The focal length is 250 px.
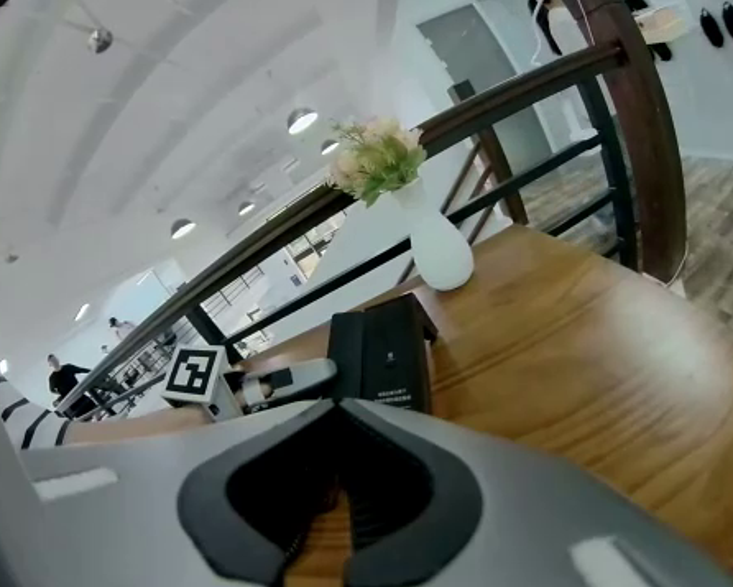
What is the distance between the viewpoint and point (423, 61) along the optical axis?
7.476 feet

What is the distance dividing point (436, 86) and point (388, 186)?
3145 mm

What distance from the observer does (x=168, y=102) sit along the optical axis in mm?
2346

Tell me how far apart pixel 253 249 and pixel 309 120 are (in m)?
3.829

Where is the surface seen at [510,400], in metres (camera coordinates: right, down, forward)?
(0.155, 0.114, 0.243)

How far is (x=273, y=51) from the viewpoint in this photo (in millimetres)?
2661

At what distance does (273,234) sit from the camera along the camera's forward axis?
1.995 ft

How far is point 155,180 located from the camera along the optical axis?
3.532m

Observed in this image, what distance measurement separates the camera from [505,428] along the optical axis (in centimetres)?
22.1

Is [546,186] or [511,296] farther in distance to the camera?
[546,186]

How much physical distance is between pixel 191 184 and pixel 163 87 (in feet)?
8.477

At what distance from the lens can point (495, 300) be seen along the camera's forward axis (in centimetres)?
38.5

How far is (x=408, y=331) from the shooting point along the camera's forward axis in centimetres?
28.5

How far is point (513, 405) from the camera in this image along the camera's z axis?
0.236 meters

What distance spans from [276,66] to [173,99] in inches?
68.62

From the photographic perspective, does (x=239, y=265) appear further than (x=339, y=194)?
Yes

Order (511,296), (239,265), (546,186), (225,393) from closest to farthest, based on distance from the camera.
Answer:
1. (225,393)
2. (511,296)
3. (239,265)
4. (546,186)

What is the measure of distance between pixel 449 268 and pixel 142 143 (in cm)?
488.3

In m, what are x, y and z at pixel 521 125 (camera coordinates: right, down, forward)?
(1.957, -2.003, 2.466)

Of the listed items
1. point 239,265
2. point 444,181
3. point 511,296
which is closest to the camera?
point 511,296

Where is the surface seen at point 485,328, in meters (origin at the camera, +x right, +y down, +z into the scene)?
(0.174, 0.051, 0.350)

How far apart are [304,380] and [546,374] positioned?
26.5 centimetres

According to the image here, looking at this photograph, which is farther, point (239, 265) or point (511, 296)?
point (239, 265)
